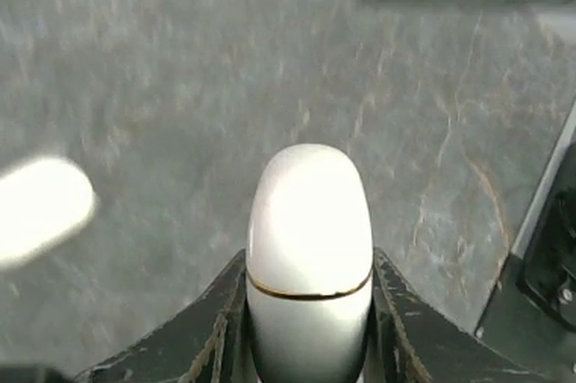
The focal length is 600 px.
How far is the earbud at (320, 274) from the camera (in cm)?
10.7
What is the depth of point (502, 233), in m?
0.455
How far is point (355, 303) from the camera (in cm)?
10.6
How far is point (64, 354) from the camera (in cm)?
27.4
